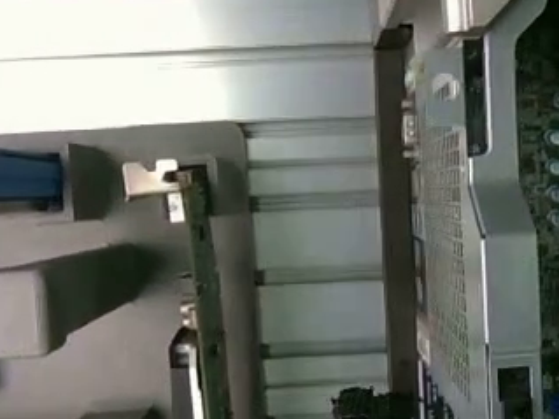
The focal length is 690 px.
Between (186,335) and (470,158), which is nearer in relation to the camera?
(470,158)

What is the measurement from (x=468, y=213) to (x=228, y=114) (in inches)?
7.36

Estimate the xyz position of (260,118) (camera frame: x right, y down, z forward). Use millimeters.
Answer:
(-10, -48, 369)

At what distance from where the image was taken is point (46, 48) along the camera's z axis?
378 millimetres

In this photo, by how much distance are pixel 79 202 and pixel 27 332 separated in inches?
4.64

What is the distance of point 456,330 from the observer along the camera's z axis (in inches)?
9.64

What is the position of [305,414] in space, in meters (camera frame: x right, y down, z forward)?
(0.015, 0.111, 0.373)

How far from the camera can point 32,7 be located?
37.8 cm

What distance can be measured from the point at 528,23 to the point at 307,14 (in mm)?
172

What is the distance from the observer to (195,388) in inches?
11.58

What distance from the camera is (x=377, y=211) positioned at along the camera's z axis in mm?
367

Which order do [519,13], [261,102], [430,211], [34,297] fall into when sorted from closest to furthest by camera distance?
[519,13]
[34,297]
[430,211]
[261,102]

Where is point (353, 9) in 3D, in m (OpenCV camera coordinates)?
(0.039, -0.106, 0.364)

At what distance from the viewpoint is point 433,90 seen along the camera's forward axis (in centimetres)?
21.4

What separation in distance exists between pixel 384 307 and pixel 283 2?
17.1cm

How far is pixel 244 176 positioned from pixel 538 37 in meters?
0.167

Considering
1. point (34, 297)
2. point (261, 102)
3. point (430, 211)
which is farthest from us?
point (261, 102)

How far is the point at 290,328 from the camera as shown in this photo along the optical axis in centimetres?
37.3

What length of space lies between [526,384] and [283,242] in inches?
7.46

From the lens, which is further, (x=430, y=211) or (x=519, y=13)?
(x=430, y=211)

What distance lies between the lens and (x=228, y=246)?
370mm

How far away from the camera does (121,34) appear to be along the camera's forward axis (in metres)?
0.374

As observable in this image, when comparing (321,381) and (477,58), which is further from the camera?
(321,381)
